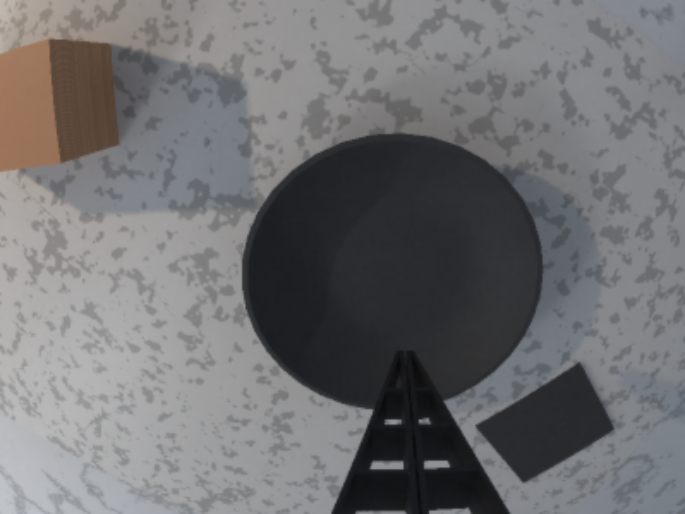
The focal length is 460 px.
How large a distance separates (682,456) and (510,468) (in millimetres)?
172

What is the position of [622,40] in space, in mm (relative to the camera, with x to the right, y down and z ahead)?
(143, -110, 184)

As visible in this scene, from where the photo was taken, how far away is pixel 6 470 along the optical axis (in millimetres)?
342

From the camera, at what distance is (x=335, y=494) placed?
0.997ft

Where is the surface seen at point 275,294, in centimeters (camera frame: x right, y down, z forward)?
(-3.4, 1.9, 22.8)

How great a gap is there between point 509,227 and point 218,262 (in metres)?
0.151

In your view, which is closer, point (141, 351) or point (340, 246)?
point (340, 246)

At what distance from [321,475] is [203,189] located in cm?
20.9

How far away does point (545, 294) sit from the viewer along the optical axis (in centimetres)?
23.7

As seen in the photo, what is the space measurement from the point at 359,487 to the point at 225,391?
0.185 meters

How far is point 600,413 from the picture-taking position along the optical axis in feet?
0.872

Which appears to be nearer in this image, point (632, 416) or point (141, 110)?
point (141, 110)

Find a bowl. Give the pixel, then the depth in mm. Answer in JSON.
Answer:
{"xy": [392, 267], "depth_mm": 231}

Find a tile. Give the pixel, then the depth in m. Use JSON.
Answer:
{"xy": [548, 425], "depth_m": 0.270}

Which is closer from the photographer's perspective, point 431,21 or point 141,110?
point 431,21

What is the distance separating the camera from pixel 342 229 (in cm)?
22.5

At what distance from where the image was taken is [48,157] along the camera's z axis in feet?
0.551

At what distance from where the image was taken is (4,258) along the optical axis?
0.817 feet

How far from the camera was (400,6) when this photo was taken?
0.617ft

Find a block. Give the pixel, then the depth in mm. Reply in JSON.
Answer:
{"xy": [24, 109], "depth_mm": 160}
